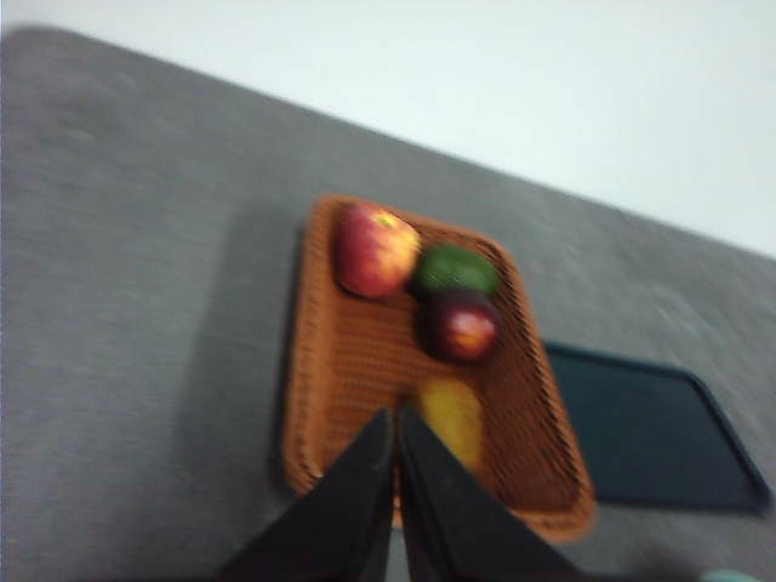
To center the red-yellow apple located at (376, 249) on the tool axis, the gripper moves 0.017 metres to the left and 0.050 metres down.
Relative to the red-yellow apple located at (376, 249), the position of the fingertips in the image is lower.
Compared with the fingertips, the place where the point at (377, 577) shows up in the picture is lower.
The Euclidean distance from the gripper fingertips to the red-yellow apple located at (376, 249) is 0.319 metres.
